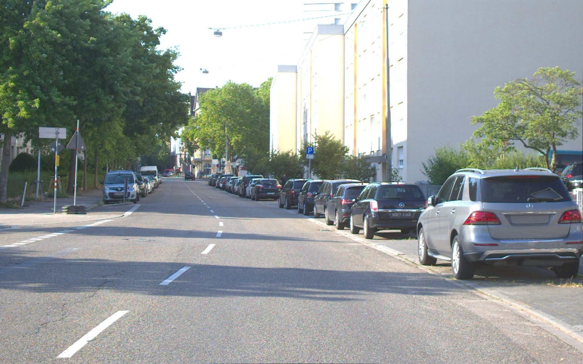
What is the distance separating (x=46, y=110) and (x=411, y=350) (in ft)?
114

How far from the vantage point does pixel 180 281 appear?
1510cm

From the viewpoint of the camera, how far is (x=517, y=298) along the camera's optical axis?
1434 centimetres

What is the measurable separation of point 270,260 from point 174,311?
7.95 metres

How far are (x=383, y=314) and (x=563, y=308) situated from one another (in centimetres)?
250

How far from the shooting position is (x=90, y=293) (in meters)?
13.5

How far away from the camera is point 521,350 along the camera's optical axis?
376 inches

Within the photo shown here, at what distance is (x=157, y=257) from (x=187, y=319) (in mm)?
8448

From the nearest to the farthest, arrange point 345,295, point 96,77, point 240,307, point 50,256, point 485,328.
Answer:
point 485,328
point 240,307
point 345,295
point 50,256
point 96,77

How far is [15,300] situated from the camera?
498 inches

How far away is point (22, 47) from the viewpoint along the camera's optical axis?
41911 mm

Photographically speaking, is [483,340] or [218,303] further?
[218,303]

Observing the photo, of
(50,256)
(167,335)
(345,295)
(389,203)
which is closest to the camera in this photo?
(167,335)

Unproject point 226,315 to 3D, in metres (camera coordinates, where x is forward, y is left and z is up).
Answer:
(11.67, 0.70, -1.53)

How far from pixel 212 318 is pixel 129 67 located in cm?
3394

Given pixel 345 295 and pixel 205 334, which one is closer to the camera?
pixel 205 334

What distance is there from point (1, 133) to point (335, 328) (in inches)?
1375

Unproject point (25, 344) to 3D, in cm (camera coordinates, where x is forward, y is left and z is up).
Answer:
(943, 239, -150)

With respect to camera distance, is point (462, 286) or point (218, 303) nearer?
point (218, 303)

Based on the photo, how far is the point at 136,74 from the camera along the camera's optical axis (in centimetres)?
4505

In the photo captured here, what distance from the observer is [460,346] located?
32.2 ft

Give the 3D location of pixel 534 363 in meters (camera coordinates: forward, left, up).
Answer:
(8.84, -2.08, -1.57)

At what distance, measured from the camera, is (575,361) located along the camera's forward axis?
912 cm
